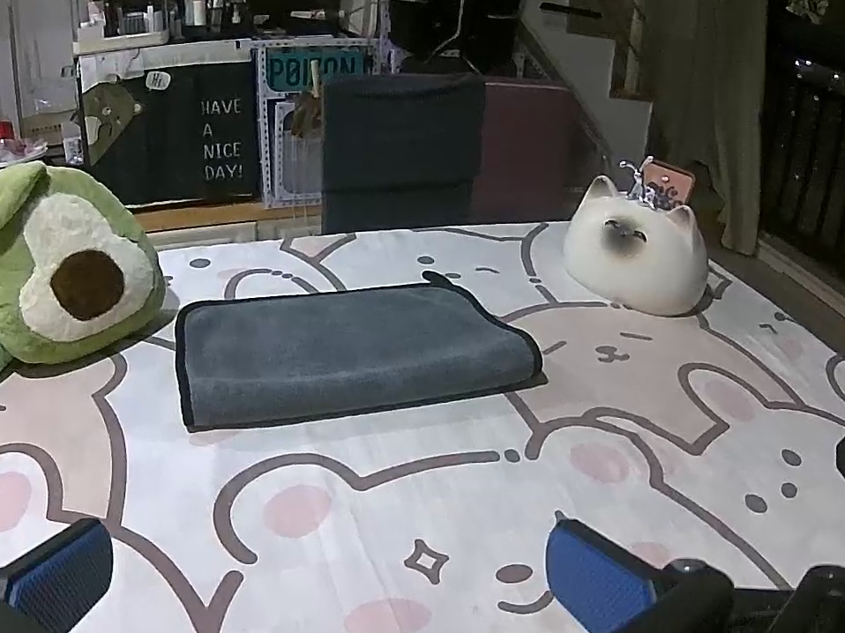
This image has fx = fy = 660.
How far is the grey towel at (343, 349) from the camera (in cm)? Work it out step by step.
Actual size ~ 30.3 cm
Opposite edges: (175, 371), (516, 328)
Size in the image = sqrt((516 - 175)**2 + (371 - 328)**2) = 344 px
Distance from the camera = focal length * actual size / size in the image = 660 * 30.3 / 344 = 58.1 cm
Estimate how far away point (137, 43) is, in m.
1.944
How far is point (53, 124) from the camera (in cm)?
226.3
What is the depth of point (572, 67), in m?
2.177
